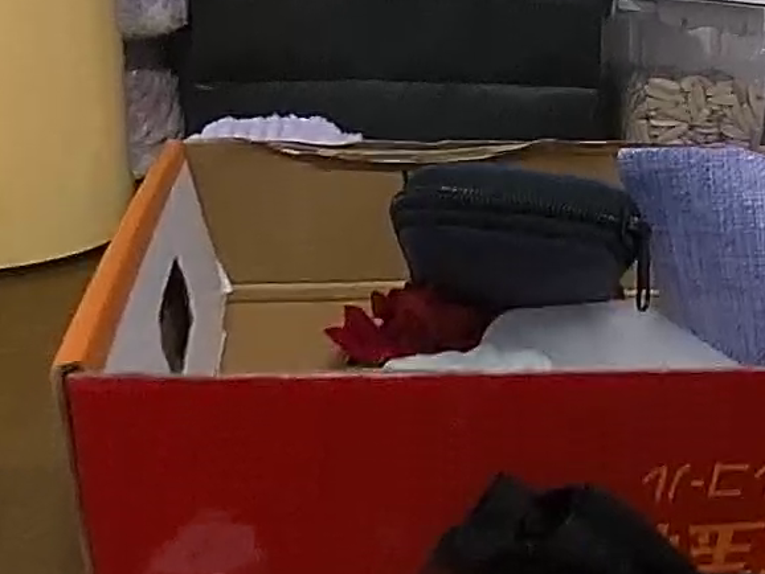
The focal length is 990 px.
**When the dark pouch is dragged toward the photo's centre, which side of it trails, left or right?
(a) right
(b) left**
a

**To centre the dark pouch in the photo, should the camera be panned right or left?
(a) right
(b) left**
a

